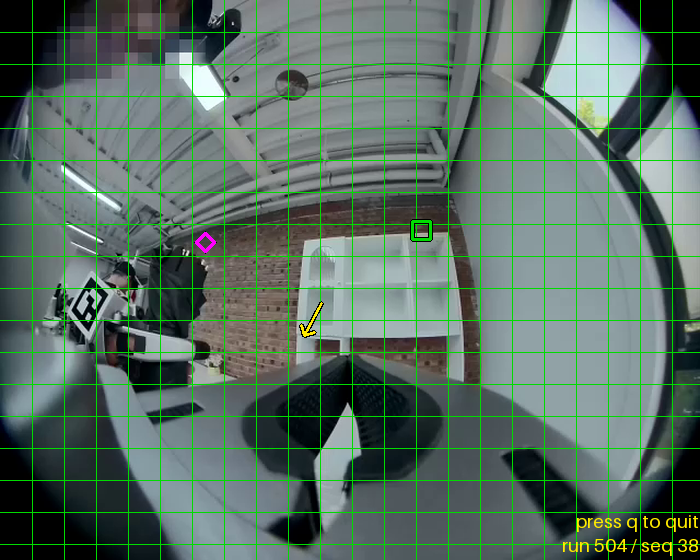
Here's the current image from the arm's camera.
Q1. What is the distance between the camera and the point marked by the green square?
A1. 1.37 metres

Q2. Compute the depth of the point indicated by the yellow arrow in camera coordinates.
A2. 0.97 metres

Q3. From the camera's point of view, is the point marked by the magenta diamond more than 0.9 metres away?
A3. yes

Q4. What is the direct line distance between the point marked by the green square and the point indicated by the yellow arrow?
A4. 1.26 metres

